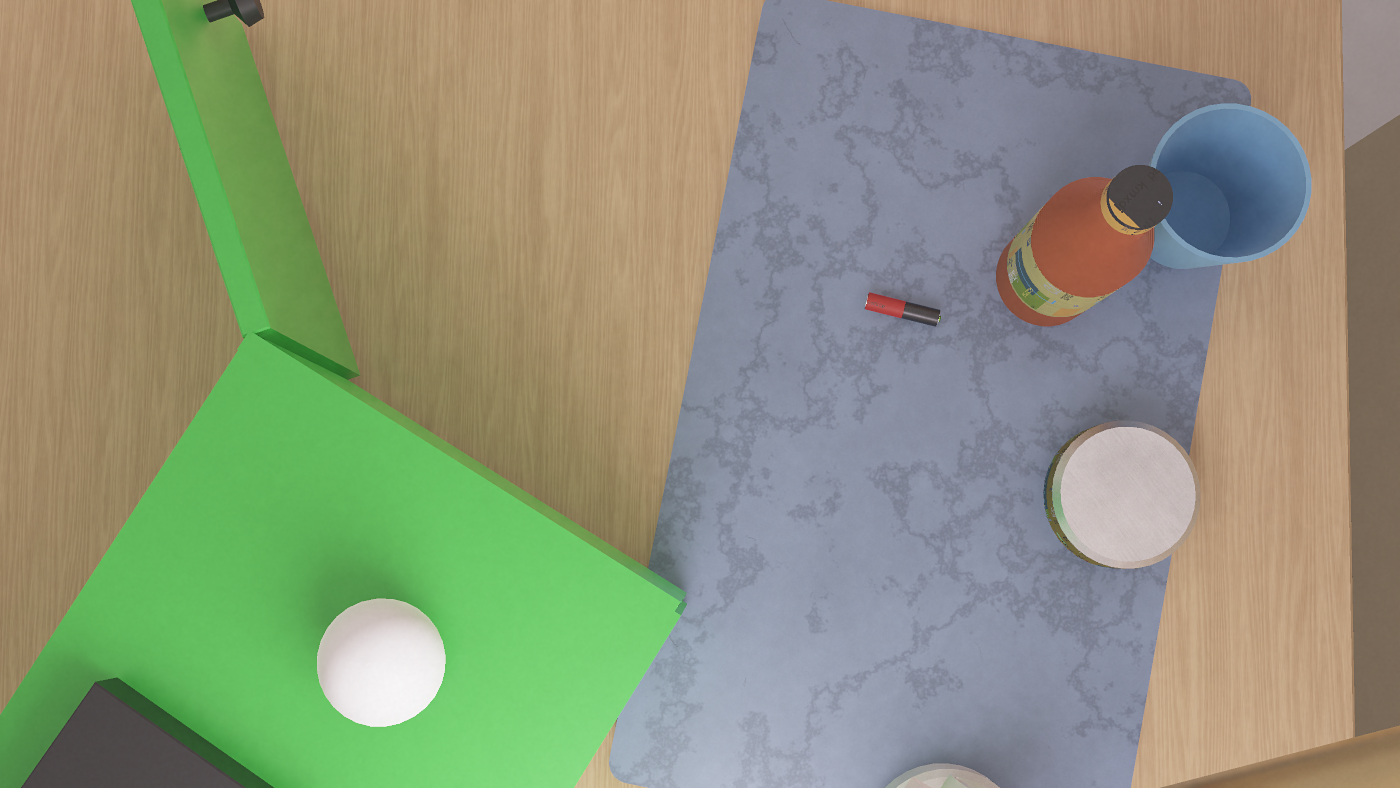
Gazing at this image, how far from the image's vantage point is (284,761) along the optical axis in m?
0.803

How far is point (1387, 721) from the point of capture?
1695mm

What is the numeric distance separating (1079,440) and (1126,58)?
0.790 ft

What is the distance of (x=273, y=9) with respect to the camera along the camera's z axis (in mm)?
1062

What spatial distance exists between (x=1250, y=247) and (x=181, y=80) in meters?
0.580

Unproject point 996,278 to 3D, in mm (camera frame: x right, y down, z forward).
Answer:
(177, -69, 1039)

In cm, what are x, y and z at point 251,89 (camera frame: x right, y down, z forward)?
(-25.9, -17.6, 100.7)

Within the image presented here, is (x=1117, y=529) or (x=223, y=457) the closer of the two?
(x=223, y=457)

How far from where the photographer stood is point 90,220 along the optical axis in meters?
1.050

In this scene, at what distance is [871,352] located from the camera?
103.7cm

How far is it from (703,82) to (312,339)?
0.967 feet

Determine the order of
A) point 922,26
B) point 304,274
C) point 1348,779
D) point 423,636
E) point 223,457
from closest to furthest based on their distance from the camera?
1. point 1348,779
2. point 423,636
3. point 223,457
4. point 304,274
5. point 922,26

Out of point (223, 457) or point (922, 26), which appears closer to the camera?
point (223, 457)

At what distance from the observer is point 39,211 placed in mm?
1051

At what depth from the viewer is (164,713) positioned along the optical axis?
2.626 ft

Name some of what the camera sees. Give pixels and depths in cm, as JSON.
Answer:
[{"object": "can", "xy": [1122, 495], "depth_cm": 99.3}, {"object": "ball", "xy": [381, 662], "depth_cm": 75.2}]

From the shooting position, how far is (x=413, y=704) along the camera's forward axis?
0.763 m

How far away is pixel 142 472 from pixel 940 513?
1.557 ft
